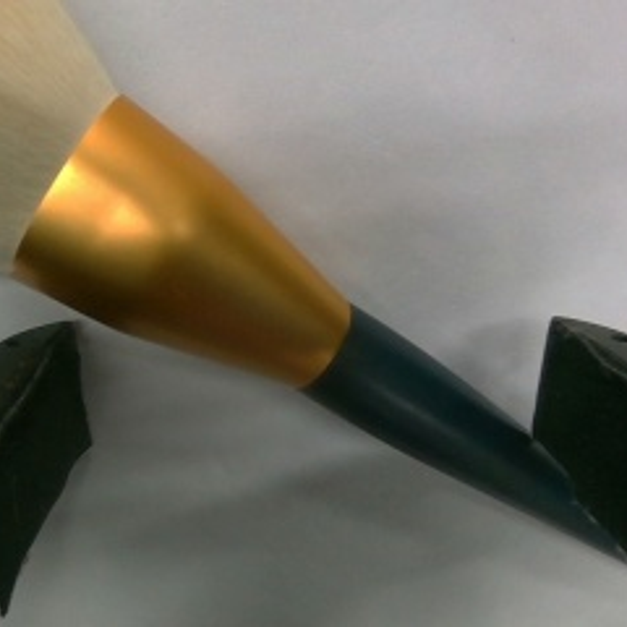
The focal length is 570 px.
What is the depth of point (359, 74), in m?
0.10
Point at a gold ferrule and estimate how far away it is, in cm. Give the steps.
Position in the image: (150, 246)
Edge pixels: (59, 180), (332, 354)
Apparent size = sqrt((332 - 59)^2 + (354 - 180)^2) = 324 px
Physical size ≈ 4.3 cm
Distance from the camera = focal length * physical size / apparent size = 570 * 4.3 / 324 = 7.6 cm
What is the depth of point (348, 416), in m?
0.09
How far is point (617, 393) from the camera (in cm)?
7.3
